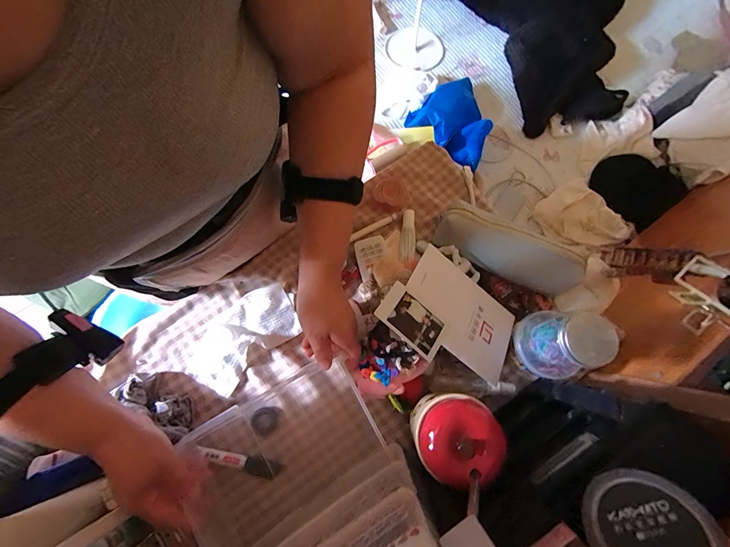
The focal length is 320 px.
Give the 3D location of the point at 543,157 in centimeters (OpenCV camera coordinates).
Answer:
(51.3, -33.2, 92.0)

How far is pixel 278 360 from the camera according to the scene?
1.475 feet

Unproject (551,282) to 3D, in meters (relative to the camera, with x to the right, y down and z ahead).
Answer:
(0.249, 0.012, 0.428)

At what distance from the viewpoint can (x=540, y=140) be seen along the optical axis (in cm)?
93.3

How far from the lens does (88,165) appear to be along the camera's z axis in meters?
0.172

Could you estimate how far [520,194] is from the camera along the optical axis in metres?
0.877

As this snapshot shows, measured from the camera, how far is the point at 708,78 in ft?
2.823

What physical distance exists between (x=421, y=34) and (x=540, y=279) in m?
0.968

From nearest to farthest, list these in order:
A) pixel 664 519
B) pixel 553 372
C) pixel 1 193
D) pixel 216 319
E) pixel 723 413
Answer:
pixel 1 193
pixel 664 519
pixel 723 413
pixel 553 372
pixel 216 319

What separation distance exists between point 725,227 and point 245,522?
3.835 ft

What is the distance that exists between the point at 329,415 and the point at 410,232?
11.28 inches

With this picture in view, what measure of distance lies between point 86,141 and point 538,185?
949 mm

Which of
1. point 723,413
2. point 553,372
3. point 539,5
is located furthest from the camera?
point 539,5

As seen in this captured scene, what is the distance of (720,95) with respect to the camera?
82.6cm

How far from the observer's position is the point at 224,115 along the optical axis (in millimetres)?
205

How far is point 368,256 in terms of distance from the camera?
47.1 cm

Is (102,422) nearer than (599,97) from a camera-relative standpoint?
Yes

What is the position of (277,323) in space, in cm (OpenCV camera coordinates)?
(-12.3, 7.2, 45.7)

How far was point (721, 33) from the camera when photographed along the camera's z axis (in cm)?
104.1

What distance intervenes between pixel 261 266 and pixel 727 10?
168.7 centimetres

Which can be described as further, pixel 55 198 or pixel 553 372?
pixel 553 372

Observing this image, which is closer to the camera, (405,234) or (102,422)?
(102,422)

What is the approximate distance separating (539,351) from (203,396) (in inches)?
17.36
